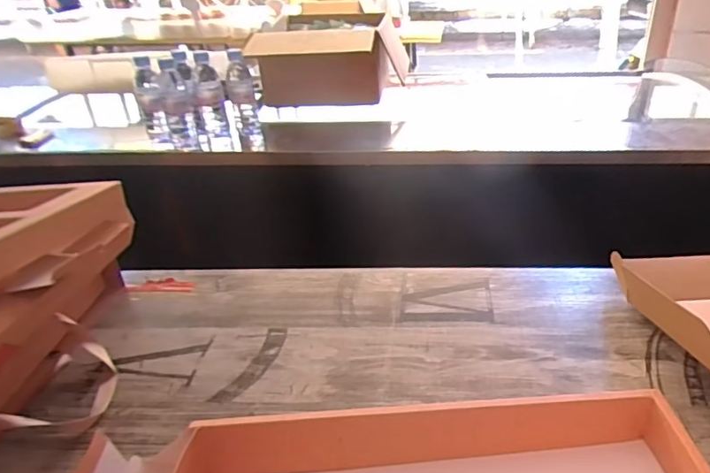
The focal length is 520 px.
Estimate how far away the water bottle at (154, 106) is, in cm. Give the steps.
Edge pixels: (141, 56), (158, 146)
Real span ≈ 20.1 cm
Span in pixels = √((158 - 141)² + (146 - 56)²) = 92 px
Distance = focal length × real span / span in pixels = 520 × 20.1 / 92 = 113.6 cm
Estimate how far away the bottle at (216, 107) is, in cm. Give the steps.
Edge pixels: (200, 51), (217, 148)
Real span ≈ 22.6 cm
Span in pixels = √((217 - 200)² + (148 - 51)²) = 98 px
Distance = focal length × real span / span in pixels = 520 × 22.6 / 98 = 119.9 cm
